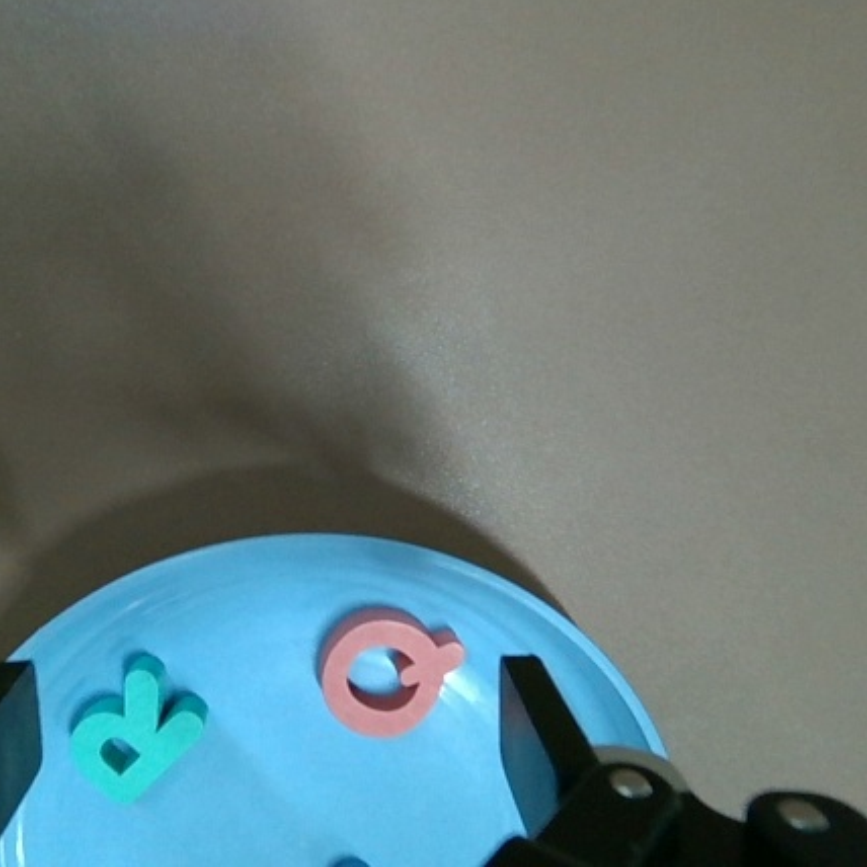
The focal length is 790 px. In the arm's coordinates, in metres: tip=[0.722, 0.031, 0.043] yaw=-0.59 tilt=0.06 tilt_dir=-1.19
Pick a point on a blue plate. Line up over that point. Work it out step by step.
Blue plate: at (278, 604)
Where the gripper would land: (271, 597)
Gap right in the image ~ 0.002 m
Gap up in the image ~ -0.002 m
Image right, in the arm's axes = (cos(yaw), sin(yaw)) = (cos(-0.59), sin(-0.59)) = (0.831, -0.556)
Image up, in the arm's axes = (-sin(yaw), cos(yaw)) = (0.556, 0.831)
Move = gap right * image right + gap up * image up = 0.002 * (0.831, -0.556) + (-0.002) * (0.556, 0.831) = (0.001, -0.003) m
Goal = tip + move = (0.722, 0.031) + (0.001, -0.003) = (0.723, 0.028) m
Length of the move = sqrt(0.001**2 + (-0.003)**2) = 0.003 m
Already lined up (within 0.02 m)? 0.003 < 0.02, so yes
